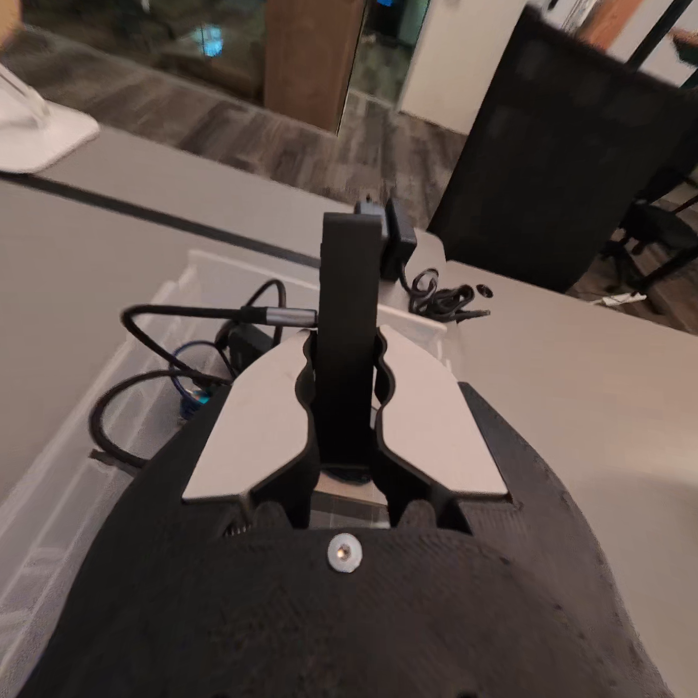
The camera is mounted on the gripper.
Input: Does the gap between the lens and the spot at pixel 391,461 exceed 0.04 m? True or false?
Output: true
Input: Does the gap between the lens and the spot at pixel 406,237 exceed 0.2 m? True or false?
Output: true
Input: Does the gap between the lens and the spot at pixel 651,89 exceed 0.91 m? True or false?
Output: false
